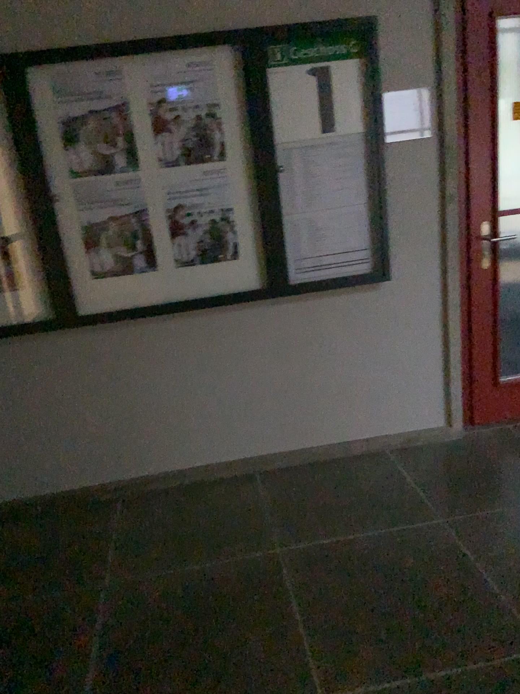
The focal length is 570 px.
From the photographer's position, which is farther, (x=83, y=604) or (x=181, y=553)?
(x=181, y=553)

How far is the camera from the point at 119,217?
2.52 m

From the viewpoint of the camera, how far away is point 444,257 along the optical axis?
2820 millimetres

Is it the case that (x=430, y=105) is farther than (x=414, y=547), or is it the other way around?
(x=430, y=105)

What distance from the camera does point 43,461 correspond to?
9.07ft

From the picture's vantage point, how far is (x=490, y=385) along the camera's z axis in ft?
10.1

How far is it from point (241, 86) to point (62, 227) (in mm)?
969

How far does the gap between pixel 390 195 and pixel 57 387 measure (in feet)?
5.87

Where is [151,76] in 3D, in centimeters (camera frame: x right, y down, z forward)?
(-45, -110, 239)

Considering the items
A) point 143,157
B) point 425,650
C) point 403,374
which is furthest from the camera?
point 403,374

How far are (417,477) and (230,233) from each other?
4.63 feet

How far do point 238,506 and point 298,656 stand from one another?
0.89 meters

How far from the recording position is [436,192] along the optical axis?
271 cm

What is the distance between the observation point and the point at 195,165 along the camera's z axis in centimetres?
251

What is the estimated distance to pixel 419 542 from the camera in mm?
2205

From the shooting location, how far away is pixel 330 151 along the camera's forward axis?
258cm

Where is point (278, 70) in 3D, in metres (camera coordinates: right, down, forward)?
(0.09, -1.15, 2.45)

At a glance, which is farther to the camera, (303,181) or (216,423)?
(216,423)

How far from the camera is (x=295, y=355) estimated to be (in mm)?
2812

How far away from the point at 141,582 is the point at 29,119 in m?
1.89

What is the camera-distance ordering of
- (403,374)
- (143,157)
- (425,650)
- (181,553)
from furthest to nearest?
(403,374) → (143,157) → (181,553) → (425,650)

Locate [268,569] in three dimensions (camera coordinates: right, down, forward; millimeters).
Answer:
(35, 866, 2166)

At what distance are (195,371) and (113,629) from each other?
117 cm
